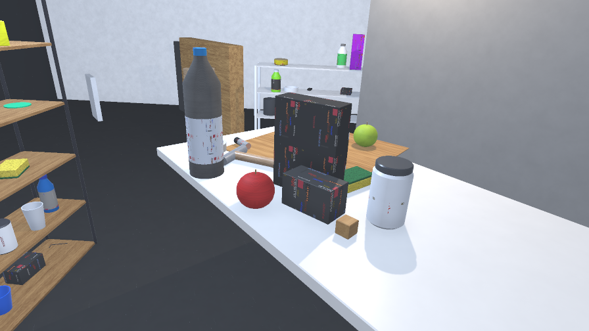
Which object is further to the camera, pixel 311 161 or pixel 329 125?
pixel 311 161

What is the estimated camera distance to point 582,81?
3.184ft

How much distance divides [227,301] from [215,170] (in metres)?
0.74

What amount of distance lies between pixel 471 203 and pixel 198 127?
66.8cm

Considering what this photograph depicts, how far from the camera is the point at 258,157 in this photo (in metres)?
0.95

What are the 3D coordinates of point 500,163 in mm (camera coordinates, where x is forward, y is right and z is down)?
(1185, 706, -6)

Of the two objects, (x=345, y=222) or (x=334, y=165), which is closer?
(x=345, y=222)

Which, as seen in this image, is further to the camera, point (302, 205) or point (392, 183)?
point (302, 205)

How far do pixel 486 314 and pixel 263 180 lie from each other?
445mm

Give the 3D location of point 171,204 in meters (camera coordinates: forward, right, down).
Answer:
(2.071, -0.734, 0.234)

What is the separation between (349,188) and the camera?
823 millimetres

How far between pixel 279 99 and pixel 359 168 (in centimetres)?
28.3

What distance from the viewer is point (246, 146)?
1067 mm

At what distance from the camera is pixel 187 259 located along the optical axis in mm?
1612

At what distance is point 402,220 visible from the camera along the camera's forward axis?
69.1cm

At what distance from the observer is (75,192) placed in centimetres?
216.1

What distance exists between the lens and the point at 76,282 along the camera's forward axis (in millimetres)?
1450
